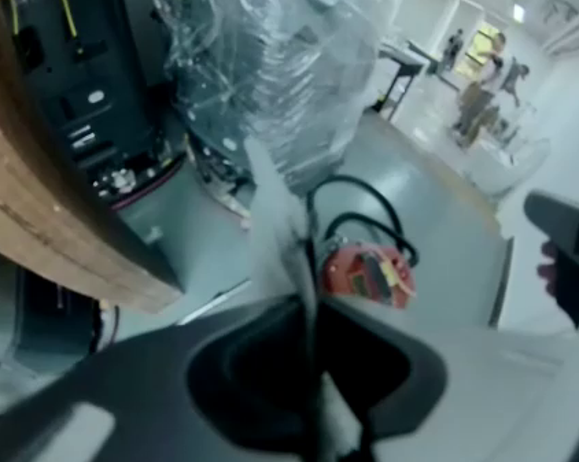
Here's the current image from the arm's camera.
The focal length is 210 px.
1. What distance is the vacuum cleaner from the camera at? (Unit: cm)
I'd estimate 46.3 centimetres.
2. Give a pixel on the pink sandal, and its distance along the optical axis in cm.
I can't tell, because I don't see any pink sandal.
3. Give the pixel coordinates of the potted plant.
No potted plant in view, so I can't say.
